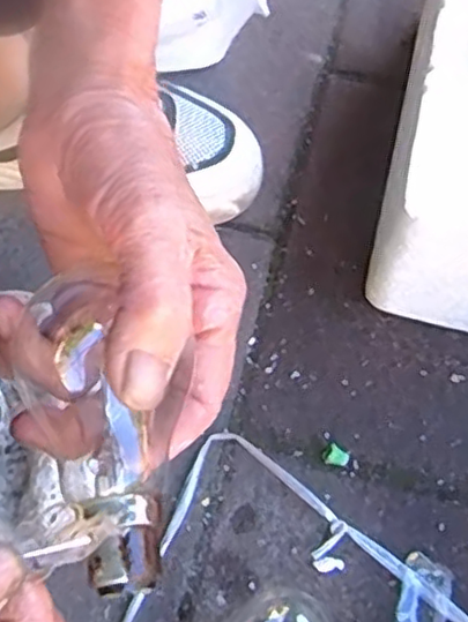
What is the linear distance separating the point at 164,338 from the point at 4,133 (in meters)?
0.32

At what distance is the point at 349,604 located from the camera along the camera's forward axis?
1.409ft

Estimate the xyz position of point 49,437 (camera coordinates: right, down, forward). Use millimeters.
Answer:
(-63, 43, 245)

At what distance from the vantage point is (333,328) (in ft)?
1.64

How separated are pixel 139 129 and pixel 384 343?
306mm

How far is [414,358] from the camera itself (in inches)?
19.47

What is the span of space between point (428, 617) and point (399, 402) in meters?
0.13

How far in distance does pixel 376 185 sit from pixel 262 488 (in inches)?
9.27

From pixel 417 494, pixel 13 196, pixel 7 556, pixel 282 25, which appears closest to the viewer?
pixel 7 556

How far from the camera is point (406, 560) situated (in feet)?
1.43

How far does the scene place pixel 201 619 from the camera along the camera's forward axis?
421mm

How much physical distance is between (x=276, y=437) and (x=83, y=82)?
0.944 feet

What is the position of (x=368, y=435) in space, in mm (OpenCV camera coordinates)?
(83, 78, 471)

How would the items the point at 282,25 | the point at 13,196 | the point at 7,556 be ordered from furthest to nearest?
the point at 282,25 > the point at 13,196 > the point at 7,556

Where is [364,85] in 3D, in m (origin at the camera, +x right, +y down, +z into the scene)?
(0.100, -0.175, 0.588)

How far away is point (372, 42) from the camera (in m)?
0.60

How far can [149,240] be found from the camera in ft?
0.68

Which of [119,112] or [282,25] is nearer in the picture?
[119,112]

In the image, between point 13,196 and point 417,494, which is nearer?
point 417,494

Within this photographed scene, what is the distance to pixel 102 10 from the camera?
0.812ft

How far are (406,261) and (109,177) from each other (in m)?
0.25

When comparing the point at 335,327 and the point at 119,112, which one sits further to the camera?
the point at 335,327

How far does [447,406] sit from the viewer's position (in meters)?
0.48
